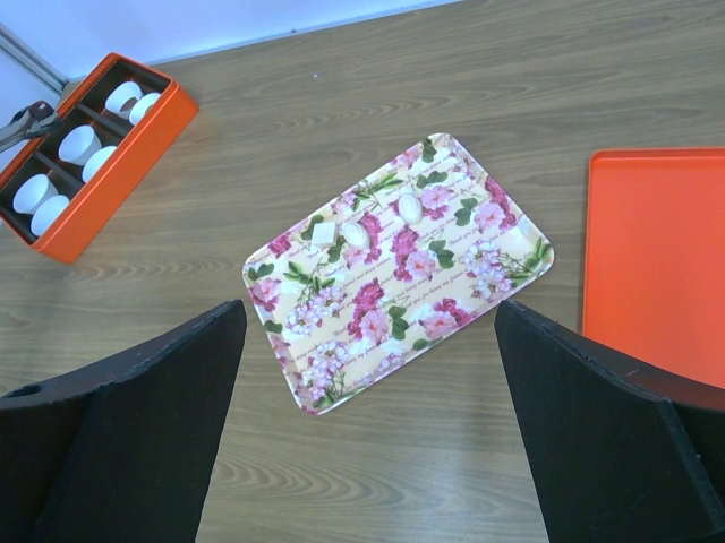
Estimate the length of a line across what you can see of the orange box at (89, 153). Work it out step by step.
Physical size ≈ 32.2 cm
Edge pixels: (20, 238), (158, 71)
Size in pixels = √((158 − 20)² + (238 − 71)²) = 217 px
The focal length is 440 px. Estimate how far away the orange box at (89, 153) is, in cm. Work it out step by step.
Distance = focal length × physical size / size in pixels = 440 × 32.2 / 217 = 65.3 cm
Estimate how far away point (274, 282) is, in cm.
52.4
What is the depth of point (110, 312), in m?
0.593
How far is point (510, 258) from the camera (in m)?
0.445
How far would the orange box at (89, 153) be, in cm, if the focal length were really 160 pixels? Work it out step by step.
Distance = focal length × physical size / size in pixels = 160 × 32.2 / 217 = 23.7 cm
